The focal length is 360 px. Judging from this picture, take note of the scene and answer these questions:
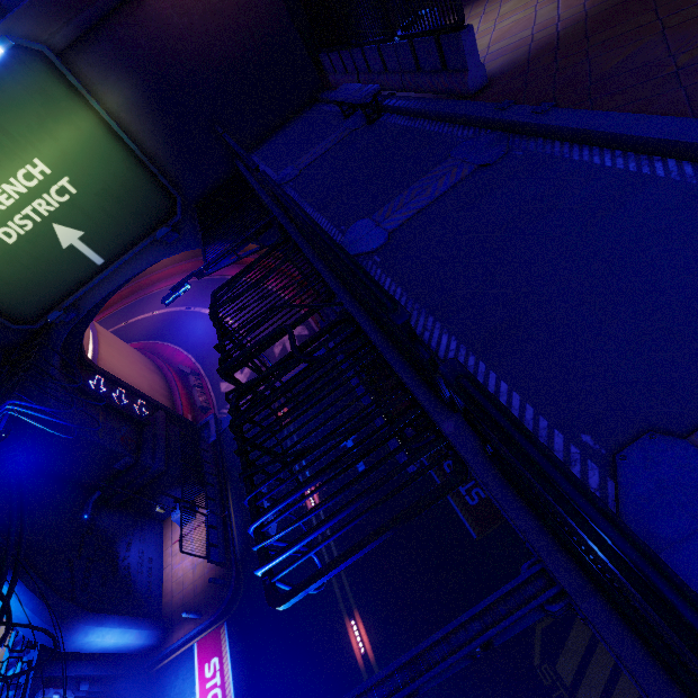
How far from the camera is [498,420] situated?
1.59 metres

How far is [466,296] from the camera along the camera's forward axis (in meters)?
4.02

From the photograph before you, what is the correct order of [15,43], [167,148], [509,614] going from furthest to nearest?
[167,148], [15,43], [509,614]

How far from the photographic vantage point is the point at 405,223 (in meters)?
5.47

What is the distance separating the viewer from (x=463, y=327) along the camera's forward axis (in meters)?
3.79

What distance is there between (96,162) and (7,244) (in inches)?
157

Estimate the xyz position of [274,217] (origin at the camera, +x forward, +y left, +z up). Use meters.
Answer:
(7.97, 1.66, 2.92)

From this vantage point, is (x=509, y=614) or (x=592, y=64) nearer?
(x=509, y=614)

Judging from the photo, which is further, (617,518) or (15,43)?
(15,43)

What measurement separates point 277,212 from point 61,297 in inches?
406

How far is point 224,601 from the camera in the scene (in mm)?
17241

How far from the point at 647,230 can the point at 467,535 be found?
13.9m

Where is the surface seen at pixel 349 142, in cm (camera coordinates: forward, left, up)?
(876, -2, 506)

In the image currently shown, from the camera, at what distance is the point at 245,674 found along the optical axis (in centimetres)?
1510

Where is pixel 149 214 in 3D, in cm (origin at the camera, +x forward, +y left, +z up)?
(1257, 700, 472)

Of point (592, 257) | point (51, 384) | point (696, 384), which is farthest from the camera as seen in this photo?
point (51, 384)

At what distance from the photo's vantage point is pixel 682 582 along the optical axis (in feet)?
3.54

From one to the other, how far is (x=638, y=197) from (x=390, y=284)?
2.76m

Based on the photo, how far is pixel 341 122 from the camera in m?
10.0

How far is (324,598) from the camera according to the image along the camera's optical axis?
606 inches

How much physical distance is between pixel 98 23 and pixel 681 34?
1359 centimetres

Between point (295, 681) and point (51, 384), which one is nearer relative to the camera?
point (295, 681)

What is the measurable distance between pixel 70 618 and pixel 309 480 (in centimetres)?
1794
